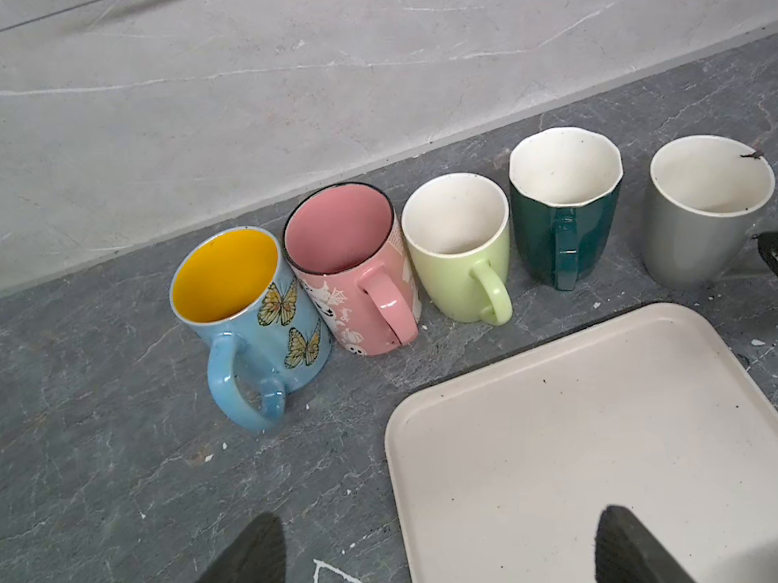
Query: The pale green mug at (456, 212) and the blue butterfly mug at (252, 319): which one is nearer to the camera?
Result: That's the blue butterfly mug.
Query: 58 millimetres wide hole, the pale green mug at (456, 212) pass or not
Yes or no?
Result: no
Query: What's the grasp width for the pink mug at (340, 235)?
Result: Around 76 millimetres across.
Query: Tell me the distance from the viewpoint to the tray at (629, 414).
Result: 348 millimetres from the camera.
